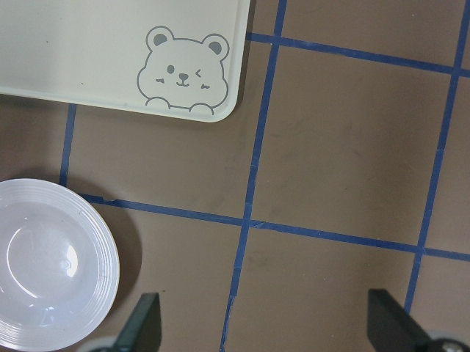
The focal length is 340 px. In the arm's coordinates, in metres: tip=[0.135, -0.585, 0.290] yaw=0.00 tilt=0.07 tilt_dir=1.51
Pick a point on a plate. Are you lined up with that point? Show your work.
Plate: at (59, 259)
Where the gripper would land: (245, 214)
Offset right in the image ≈ -0.245 m
Offset up in the image ≈ -0.056 m
Image right, in the arm's axes = (cos(yaw), sin(yaw)) = (cos(0.00), sin(0.00)) = (1.000, 0.000)
Image up, in the arm's axes = (-sin(yaw), cos(yaw)) = (0.000, 1.000)
Move = offset right × image right + offset up × image up = -0.245 × (1.000, 0.000) + (-0.056) × (0.000, 1.000) = (-0.245, -0.056) m
Goal = tip + move = (0.135, -0.585) + (-0.245, -0.056) = (-0.110, -0.641) m
Length of the move = √((-0.245)² + (-0.056)²) = 0.251 m
Lined up (within 0.02 m)? 0.251 ≥ 0.02, so no
